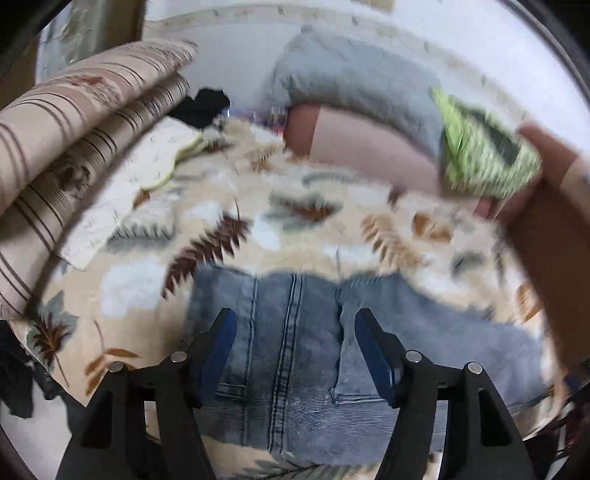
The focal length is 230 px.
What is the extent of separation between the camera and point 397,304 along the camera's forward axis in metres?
0.28

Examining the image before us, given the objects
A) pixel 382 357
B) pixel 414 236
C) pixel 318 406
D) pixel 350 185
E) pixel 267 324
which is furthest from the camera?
pixel 350 185

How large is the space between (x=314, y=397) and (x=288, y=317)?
0.08 metres

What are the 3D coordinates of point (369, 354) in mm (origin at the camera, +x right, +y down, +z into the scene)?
(32, 44, 87)

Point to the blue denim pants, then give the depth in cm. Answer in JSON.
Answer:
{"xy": [295, 355], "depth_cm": 19.0}

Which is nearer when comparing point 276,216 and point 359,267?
point 359,267

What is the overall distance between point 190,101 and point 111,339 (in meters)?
0.70

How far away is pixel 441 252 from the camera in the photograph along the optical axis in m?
0.42

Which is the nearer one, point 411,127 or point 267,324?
point 267,324

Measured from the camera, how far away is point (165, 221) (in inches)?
12.38

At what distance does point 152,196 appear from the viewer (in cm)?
35.6

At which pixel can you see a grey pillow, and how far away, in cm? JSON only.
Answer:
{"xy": [350, 85], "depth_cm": 50.2}

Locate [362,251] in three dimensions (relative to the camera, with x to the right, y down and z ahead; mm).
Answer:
(114, -4, 366)

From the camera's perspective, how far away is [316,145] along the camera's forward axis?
24.86 inches

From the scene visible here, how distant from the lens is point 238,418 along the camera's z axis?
140mm

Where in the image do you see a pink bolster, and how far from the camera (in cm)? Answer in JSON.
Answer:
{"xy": [369, 155], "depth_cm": 61.5}

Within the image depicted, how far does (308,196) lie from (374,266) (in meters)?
0.20

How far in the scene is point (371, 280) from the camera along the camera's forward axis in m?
0.30

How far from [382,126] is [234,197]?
51.5cm

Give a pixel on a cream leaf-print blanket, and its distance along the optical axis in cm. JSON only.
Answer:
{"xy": [258, 229], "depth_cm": 35.3}

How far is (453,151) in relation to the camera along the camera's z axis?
51.0cm

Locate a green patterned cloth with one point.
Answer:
(479, 155)
